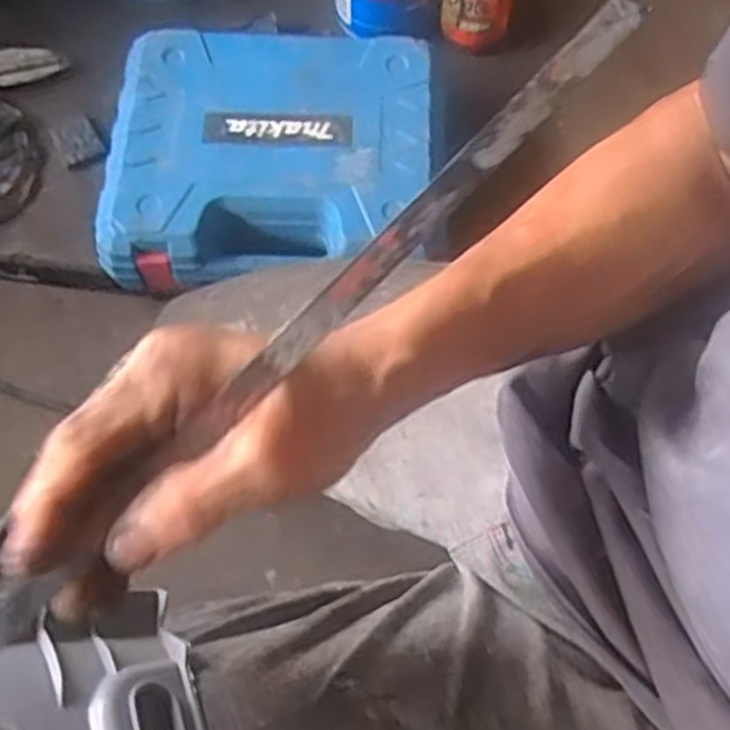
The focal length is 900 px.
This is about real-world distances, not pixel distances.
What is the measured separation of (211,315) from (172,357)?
32.5 centimetres

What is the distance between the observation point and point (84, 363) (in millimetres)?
723

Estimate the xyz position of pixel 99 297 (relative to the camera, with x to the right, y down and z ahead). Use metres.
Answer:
(-0.224, -0.057, 0.755)

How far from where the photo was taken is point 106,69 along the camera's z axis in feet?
2.729

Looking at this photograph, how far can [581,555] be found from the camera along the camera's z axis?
395 mm

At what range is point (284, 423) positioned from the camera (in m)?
0.286

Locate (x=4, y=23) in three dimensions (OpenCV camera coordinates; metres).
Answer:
(-0.348, -0.329, 0.852)

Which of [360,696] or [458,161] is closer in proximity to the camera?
[458,161]

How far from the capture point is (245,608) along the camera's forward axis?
0.390m

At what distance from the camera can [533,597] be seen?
0.406 m

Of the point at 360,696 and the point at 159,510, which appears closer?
the point at 159,510

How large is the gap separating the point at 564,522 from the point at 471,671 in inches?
3.10

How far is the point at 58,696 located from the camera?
1.035ft

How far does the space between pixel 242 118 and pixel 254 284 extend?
0.199 m

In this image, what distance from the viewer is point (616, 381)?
44.0 cm

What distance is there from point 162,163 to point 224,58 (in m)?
0.121

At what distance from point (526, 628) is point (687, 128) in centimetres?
22.9

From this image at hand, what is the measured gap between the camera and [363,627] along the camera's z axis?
39.1 centimetres

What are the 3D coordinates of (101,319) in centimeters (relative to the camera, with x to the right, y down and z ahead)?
(-21.8, -3.8, 74.2)

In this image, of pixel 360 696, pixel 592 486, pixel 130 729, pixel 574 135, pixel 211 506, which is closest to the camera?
pixel 211 506

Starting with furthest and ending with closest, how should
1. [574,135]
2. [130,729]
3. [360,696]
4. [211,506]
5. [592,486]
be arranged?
[574,135] > [592,486] > [360,696] > [130,729] > [211,506]

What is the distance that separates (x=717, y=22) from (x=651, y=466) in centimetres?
68.9
